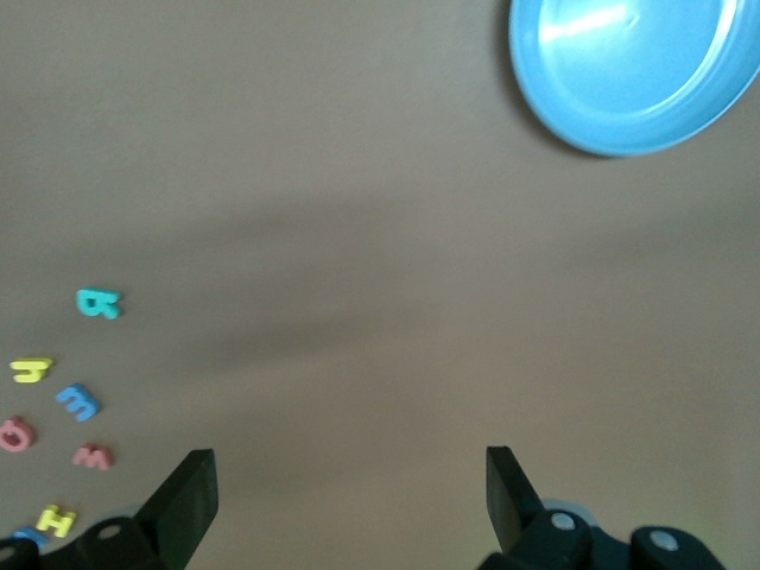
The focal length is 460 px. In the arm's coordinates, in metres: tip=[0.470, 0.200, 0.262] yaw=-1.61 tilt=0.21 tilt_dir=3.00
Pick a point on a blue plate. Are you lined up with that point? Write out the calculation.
Blue plate: pixel (626, 77)
Going straight down, the gripper lands at: (373, 259)
Gap right in the image ≈ 0.203 m
Gap up in the image ≈ 0.150 m
Image right, in the arm's axes = (cos(yaw), sin(yaw)) = (cos(-1.61), sin(-1.61)) = (-0.039, -0.999)
Image up, in the arm's axes = (-sin(yaw), cos(yaw)) = (0.999, -0.039)
Move = gap right * image right + gap up * image up = 0.203 * (-0.039, -0.999) + 0.150 * (0.999, -0.039) = (0.142, -0.209) m
New position = tip + move = (0.470, 0.200) + (0.142, -0.209) = (0.612, -0.009) m
Distance to move = sqrt(0.142^2 + (-0.209)^2) = 0.253 m
Lined up (within 0.02 m)? 0.253 >= 0.02, so no
